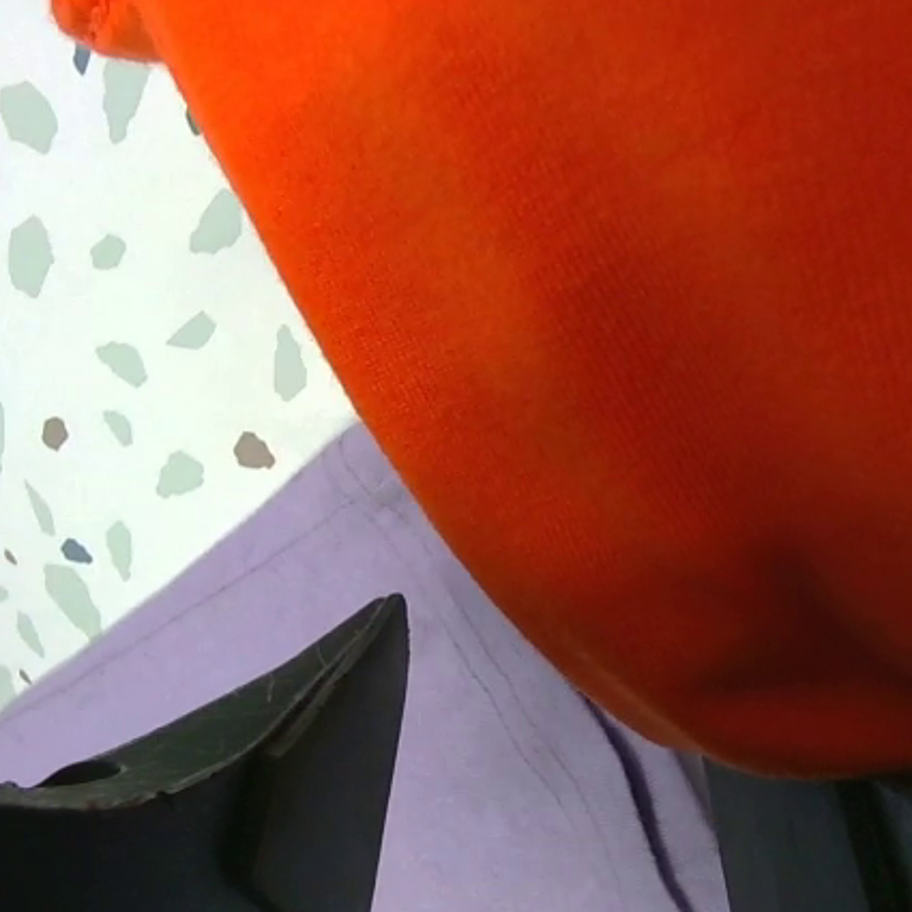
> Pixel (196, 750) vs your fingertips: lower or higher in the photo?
Pixel (196, 750) is lower in the photo.
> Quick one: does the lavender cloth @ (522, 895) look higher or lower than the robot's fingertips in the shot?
The lavender cloth @ (522, 895) is lower in the shot.
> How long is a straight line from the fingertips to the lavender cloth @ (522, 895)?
The fingertips are 0.078m from the lavender cloth @ (522, 895).
